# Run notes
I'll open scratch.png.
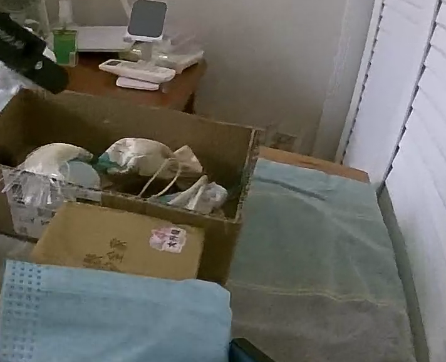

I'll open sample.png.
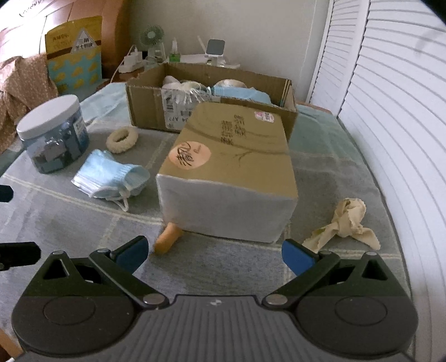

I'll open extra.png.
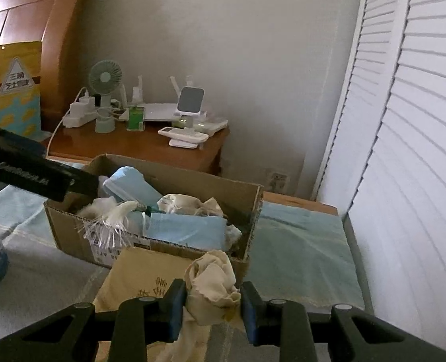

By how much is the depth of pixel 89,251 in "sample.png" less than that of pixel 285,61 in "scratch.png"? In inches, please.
33.5 inches
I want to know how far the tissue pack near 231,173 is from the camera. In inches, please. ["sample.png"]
approximately 5.3 inches
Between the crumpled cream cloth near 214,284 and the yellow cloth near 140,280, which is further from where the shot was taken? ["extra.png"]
the yellow cloth
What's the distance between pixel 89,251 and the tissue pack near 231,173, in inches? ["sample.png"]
approximately 5.2 inches
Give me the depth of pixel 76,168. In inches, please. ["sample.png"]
approximately 8.5 inches
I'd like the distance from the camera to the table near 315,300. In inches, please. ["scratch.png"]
approximately 12.8 inches
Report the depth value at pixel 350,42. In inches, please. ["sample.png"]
approximately 15.3 inches
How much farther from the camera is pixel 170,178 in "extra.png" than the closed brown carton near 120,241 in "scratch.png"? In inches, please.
4.9 inches
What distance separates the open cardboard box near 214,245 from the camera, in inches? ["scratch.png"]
approximately 11.7 inches
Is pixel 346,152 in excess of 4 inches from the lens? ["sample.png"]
yes
